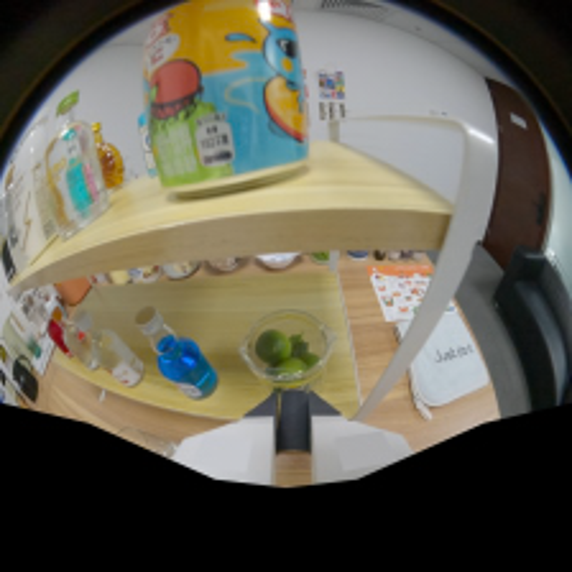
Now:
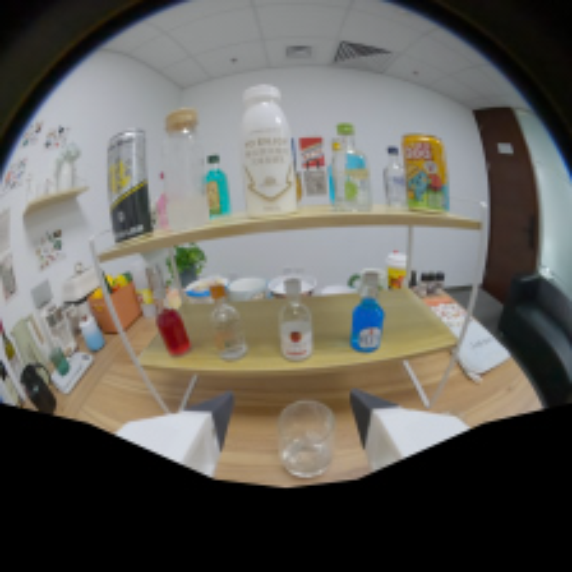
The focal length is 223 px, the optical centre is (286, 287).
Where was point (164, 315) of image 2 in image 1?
[49, 326]
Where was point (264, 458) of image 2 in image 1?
hidden
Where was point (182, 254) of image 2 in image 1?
hidden
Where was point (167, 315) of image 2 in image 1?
[50, 326]
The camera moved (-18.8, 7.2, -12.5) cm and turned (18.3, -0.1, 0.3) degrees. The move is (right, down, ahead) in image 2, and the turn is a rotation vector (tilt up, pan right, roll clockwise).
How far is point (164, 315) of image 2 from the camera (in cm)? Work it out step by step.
In image 1: (49, 326)
Lens distortion: too large to triangulate
Estimated depth ≈ 26.5 cm
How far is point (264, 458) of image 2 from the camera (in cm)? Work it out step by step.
In image 1: hidden, so can't triangulate
Estimated depth ≈ 27.1 cm
